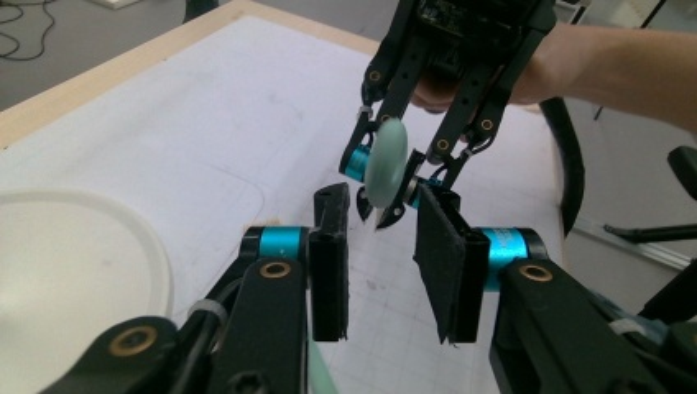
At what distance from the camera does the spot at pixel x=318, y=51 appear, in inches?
21.0
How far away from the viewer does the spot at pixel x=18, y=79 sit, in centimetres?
131.1
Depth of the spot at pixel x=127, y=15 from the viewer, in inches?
69.7
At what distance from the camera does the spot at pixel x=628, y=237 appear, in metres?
1.291
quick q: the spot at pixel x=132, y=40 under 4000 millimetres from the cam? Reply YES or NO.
YES
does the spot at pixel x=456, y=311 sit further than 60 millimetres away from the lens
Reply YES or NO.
YES
